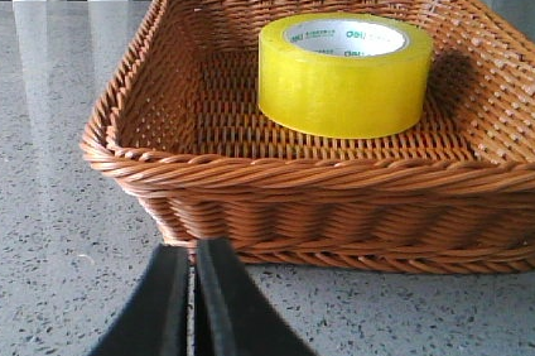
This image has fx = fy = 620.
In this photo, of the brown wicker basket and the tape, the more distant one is the tape.
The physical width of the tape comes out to 4.3 inches.
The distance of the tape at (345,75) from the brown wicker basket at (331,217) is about 5.2 inches.
